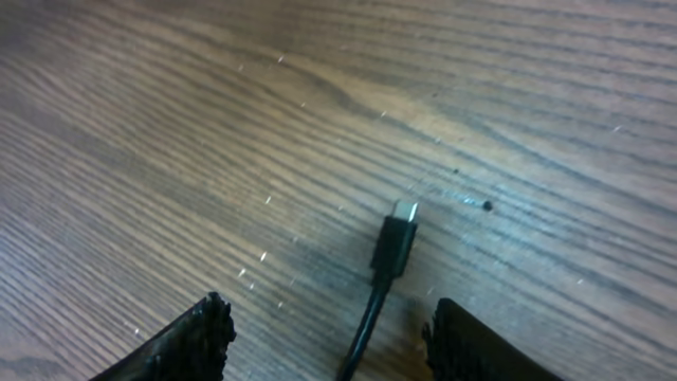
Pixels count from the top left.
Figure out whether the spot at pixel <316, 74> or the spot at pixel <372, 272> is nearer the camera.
the spot at pixel <372, 272>

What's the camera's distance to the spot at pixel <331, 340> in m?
0.125 meters

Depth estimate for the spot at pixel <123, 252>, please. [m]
0.150 meters

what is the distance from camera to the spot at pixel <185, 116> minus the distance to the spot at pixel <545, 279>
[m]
0.044 meters

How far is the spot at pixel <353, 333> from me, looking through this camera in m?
0.124 meters

